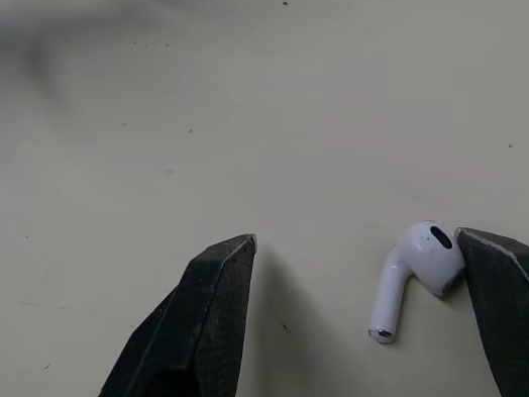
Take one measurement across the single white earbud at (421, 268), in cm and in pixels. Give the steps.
Actual span ≈ 3.5 cm
Endpoints: (372, 336), (449, 230)
Span in the image = √((449 - 372)² + (336 - 230)²) = 131 px
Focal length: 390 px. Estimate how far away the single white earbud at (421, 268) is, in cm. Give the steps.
Distance = focal length · actual span / span in the image = 390 · 3.5 / 131 = 10.4 cm
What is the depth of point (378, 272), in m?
0.110
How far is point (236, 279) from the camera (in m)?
0.085
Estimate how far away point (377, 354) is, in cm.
10.1
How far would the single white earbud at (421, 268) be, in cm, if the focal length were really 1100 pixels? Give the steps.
Distance = focal length · actual span / span in the image = 1100 · 3.5 / 131 = 29.4 cm
